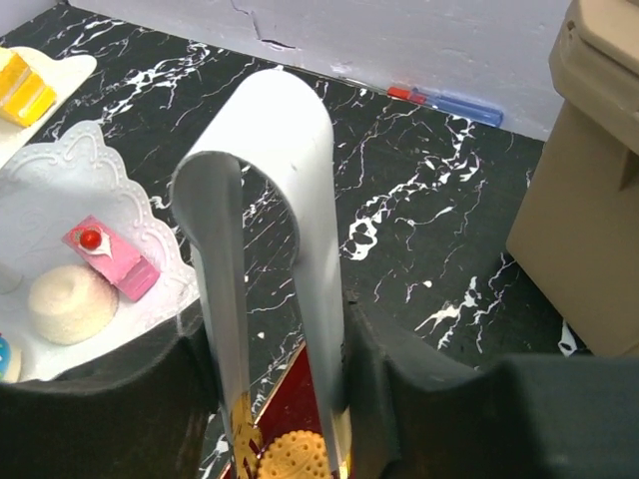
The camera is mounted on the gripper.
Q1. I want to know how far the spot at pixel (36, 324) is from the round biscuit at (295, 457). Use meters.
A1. 0.198 m.

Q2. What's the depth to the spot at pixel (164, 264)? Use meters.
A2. 0.319 m.

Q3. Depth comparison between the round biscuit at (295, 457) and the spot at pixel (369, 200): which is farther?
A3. The spot at pixel (369, 200).

